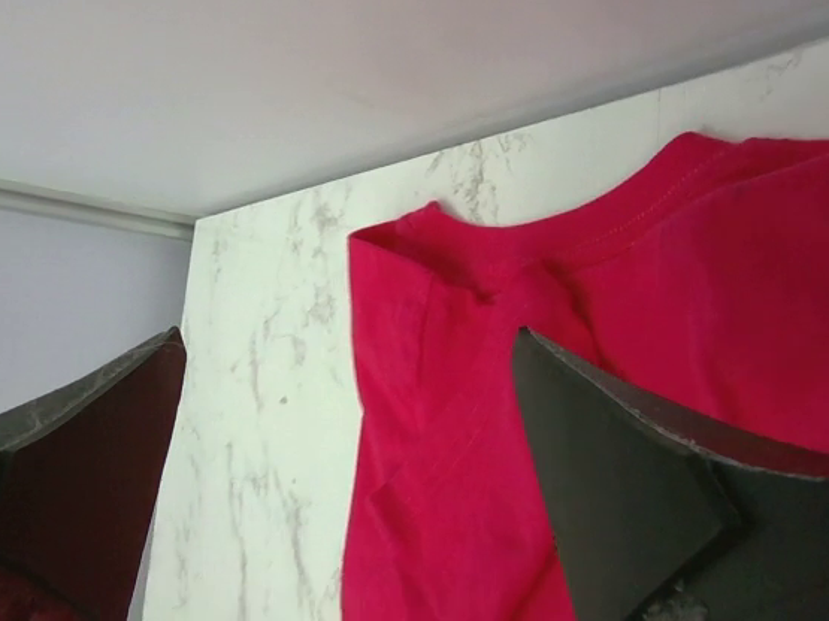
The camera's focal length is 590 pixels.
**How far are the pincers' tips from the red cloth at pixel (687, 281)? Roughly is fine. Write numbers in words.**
thirteen centimetres

